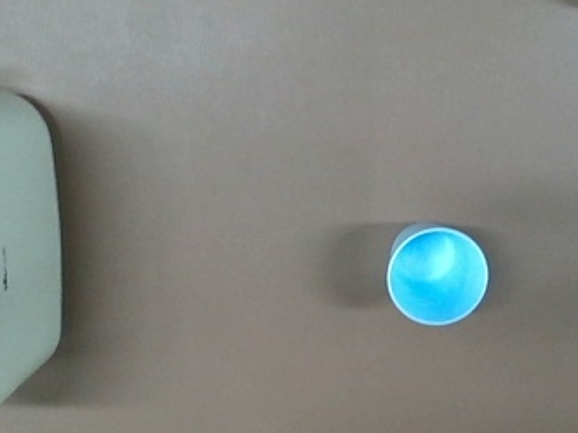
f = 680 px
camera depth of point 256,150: 59.0 centimeters
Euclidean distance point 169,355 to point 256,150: 20.7 centimeters
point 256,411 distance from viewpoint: 63.2 centimeters
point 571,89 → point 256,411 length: 40.3 centimeters
